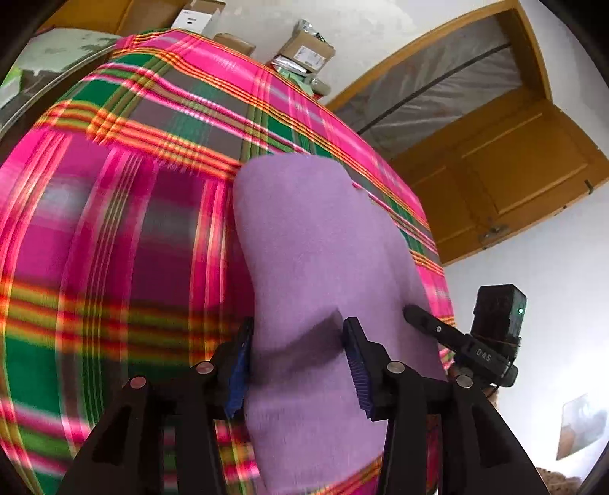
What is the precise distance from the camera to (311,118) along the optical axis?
12.72 inches

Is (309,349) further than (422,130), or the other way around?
(422,130)

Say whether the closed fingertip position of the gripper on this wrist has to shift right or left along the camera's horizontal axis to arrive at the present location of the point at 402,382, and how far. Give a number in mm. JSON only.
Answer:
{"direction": "right", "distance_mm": 39}

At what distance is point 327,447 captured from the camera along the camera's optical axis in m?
0.114

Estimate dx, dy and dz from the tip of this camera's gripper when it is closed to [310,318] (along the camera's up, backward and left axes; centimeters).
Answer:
(0.2, -0.3, -0.4)

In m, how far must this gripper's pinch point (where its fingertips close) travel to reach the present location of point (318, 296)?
0.020

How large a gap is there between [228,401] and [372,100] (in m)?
1.754

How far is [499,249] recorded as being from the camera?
1013 mm

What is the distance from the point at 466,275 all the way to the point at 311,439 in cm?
142.3

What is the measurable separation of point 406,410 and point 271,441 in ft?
0.265

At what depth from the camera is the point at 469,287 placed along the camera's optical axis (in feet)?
3.698

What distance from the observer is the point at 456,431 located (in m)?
0.051

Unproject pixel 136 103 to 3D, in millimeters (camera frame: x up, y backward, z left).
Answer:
(127, -120, 134)

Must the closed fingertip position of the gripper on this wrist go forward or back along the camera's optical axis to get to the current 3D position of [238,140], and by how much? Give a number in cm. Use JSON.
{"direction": "forward", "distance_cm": 5.8}

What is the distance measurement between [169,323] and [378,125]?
1759 mm

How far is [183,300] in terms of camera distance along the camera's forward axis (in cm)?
11.5

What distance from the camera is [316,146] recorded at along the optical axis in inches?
11.42

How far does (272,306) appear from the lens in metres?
0.127

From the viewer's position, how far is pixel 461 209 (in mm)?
1090

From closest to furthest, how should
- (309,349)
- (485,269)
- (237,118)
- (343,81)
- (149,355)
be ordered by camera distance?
1. (149,355)
2. (309,349)
3. (237,118)
4. (343,81)
5. (485,269)

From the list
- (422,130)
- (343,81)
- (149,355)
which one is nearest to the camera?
(149,355)

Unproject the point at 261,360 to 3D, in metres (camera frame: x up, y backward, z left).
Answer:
(-0.051, -0.112, 0.022)

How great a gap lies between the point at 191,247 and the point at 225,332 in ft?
0.177

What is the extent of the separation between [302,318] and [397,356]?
0.360ft

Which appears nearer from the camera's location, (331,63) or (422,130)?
(331,63)

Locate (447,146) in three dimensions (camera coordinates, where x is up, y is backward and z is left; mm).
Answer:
(804, -1266, -999)

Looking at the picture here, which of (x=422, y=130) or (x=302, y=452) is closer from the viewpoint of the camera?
(x=302, y=452)
